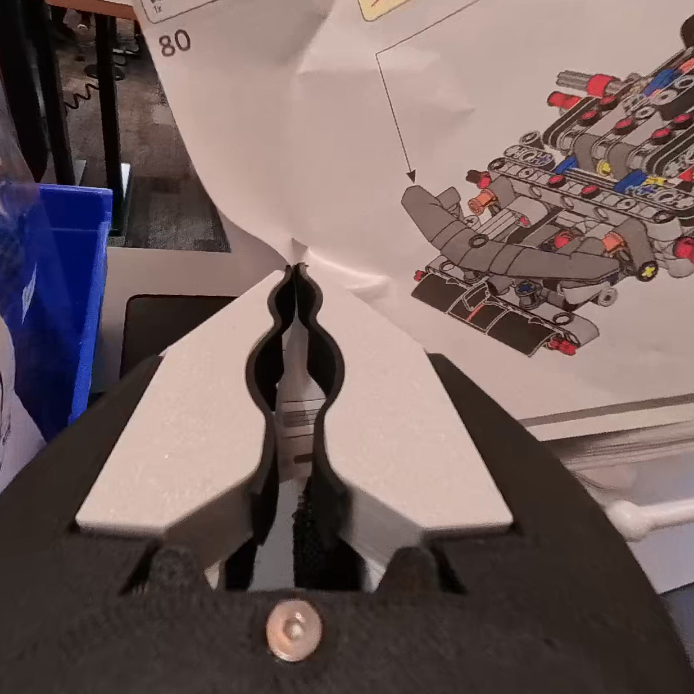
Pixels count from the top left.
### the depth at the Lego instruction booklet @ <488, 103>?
5.5 inches

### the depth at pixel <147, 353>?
11.7 inches

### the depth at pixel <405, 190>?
5.8 inches

